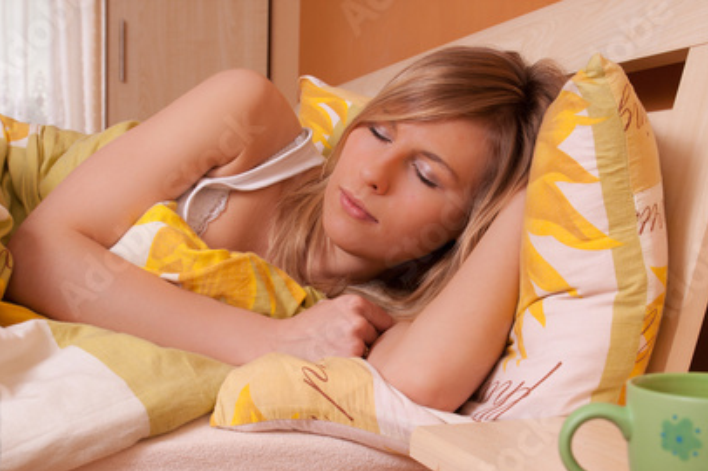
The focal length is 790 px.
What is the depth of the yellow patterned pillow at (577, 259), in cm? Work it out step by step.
Edges: (614, 62), (517, 417)
Actual size ≈ 36.5 cm
Size in the image = √((614 − 517)² + (417 − 62)²) = 368 px
Depth = focal length × actual size ÷ size in the image = 790 × 36.5 ÷ 368 = 78.4 cm
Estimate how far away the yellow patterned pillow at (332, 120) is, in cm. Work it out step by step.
Edges: (365, 96), (322, 155)
Actual size ≈ 13.7 cm
Size in the image = √((365 − 322)² + (155 − 96)²) = 73 px
Depth = focal length × actual size ÷ size in the image = 790 × 13.7 ÷ 73 = 148.3 cm
